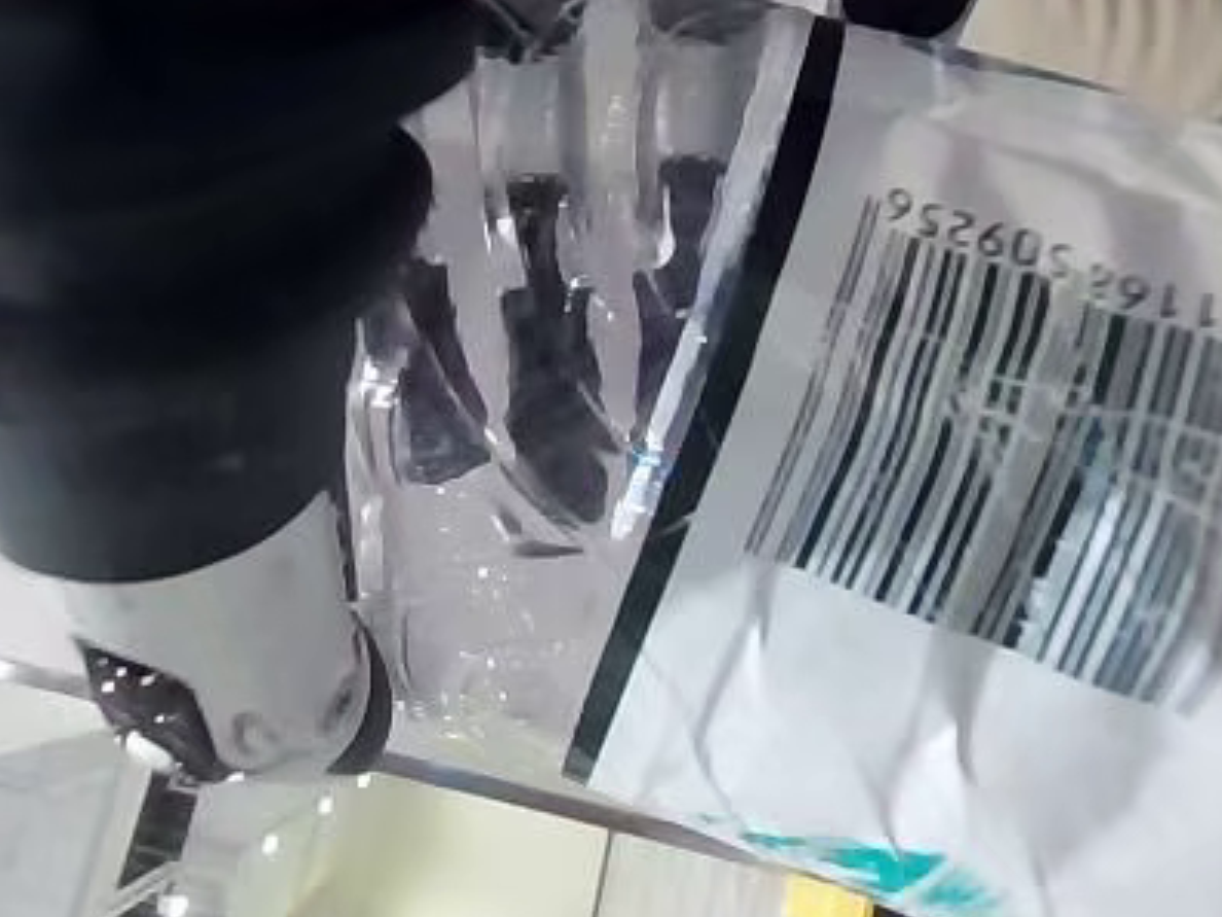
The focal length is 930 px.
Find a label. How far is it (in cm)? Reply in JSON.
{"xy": [1004, 619], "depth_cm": 7.4}
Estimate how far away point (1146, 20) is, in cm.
66.1
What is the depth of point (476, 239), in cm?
8.1
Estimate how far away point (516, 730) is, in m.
0.09
